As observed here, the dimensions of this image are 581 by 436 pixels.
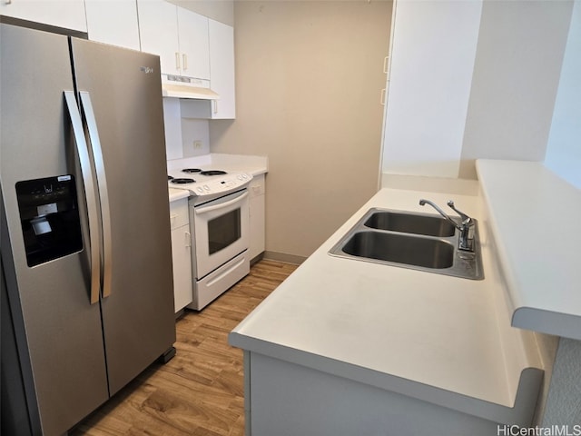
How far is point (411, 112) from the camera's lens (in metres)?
2.39

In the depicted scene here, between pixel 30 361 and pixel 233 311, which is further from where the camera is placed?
pixel 233 311

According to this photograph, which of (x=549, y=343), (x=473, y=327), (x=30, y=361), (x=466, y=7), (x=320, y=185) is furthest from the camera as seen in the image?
(x=320, y=185)

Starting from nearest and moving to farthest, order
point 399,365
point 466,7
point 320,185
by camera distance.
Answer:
point 399,365 < point 466,7 < point 320,185

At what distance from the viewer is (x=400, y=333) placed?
94cm

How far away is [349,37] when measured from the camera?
10.4 feet

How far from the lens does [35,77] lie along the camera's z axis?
4.50 feet

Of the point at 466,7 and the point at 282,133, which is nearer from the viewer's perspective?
the point at 466,7

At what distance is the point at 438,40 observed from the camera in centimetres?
224

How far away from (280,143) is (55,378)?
8.42ft

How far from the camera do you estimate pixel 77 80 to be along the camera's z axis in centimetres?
151

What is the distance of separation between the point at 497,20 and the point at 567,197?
4.73ft

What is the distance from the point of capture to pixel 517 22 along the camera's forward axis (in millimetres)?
2061

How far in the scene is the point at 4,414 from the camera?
1479mm

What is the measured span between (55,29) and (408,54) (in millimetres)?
1968

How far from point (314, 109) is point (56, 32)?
1.97 metres

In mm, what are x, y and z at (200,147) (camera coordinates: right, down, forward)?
(-860, -670, 3684)

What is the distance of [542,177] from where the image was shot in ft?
5.02

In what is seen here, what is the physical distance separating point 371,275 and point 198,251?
1.71 meters

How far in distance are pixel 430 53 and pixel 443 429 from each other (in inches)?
83.0

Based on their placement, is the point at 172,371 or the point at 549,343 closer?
the point at 549,343

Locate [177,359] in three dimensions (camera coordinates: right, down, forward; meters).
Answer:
(-0.68, 0.85, 2.32)

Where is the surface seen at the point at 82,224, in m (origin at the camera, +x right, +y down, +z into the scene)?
(-0.86, 0.03, 1.60)
